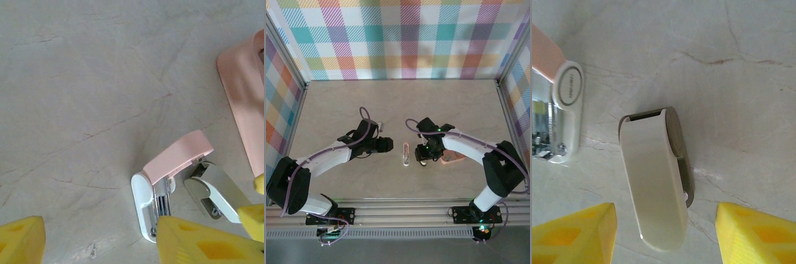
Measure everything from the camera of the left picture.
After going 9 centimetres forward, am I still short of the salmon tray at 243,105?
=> yes
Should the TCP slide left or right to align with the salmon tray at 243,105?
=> right
